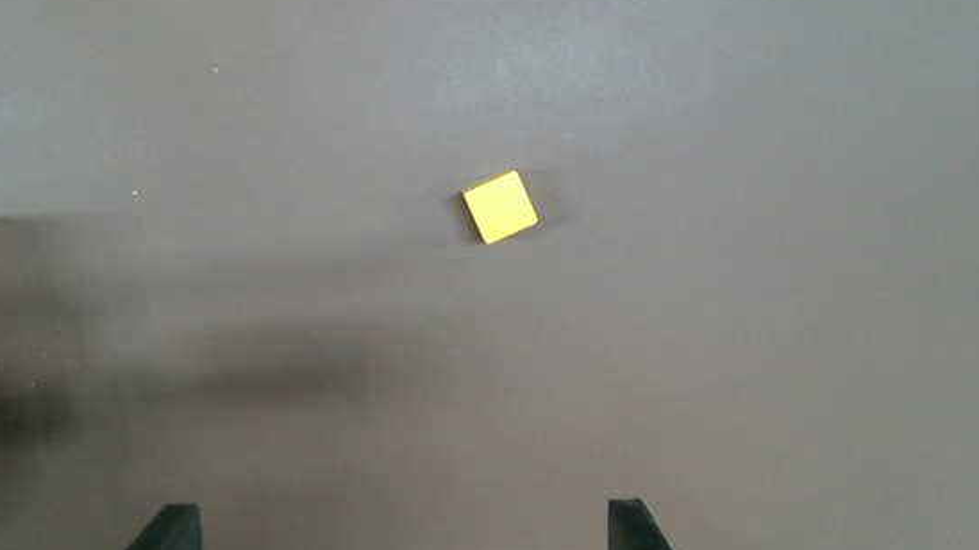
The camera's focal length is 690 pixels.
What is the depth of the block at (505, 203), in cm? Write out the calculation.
True span ≈ 5.2 cm
Endpoints: (473, 219), (527, 194)
Span in pixels = √((527 - 473)² + (219 - 194)²) = 60 px
Depth = focal length × true span / span in pixels = 690 × 5.2 / 60 = 59.8 cm
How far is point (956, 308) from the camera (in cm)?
67.1
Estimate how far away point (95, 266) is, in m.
0.655
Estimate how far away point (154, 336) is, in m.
0.667
